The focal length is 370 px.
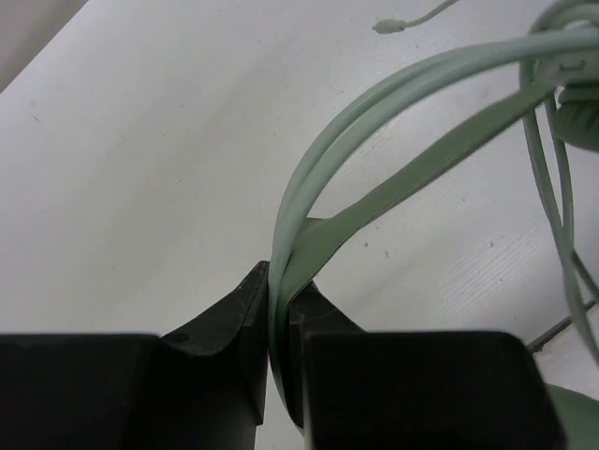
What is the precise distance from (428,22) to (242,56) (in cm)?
22.7

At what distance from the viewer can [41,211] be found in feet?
1.649

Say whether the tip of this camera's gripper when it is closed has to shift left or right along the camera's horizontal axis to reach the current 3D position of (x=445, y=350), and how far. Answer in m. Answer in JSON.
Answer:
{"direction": "right", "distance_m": 0.019}

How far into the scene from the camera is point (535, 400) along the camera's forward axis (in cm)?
3.0

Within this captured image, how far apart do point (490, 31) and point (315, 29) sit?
20.3 centimetres

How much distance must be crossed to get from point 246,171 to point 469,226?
0.277 metres

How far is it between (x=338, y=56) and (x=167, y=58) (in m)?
0.222

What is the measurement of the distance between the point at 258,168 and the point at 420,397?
444 mm

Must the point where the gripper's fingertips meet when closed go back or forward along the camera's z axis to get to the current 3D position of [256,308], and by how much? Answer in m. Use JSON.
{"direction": "back", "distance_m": 0.055}

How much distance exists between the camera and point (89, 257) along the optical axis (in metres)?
0.495

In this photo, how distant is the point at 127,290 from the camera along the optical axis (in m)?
0.490

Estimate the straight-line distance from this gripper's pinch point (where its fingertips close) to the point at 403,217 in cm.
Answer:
31.7

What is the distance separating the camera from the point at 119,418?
0.029 metres

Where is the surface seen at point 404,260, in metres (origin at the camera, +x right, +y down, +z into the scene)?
(0.123, 0.036, 0.439)

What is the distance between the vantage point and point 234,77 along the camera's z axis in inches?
18.14

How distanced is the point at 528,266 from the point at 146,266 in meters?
0.473

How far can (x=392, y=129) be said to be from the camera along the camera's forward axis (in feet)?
1.432

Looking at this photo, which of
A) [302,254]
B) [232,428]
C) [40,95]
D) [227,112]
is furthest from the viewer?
[40,95]

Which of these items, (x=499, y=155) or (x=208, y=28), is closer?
(x=499, y=155)

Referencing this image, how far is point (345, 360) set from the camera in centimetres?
3.2

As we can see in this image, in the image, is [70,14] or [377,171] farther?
[70,14]

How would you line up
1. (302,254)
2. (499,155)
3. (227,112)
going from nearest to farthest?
(302,254) < (499,155) < (227,112)

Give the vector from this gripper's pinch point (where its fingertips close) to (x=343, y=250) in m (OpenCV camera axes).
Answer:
(0.057, 0.009, 0.300)

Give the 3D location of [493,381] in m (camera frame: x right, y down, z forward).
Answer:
(0.016, 0.013, 0.031)

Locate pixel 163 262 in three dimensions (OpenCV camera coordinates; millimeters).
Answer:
(-183, 43, 482)

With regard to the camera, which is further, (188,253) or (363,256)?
(188,253)

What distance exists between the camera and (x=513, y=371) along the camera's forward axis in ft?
0.103
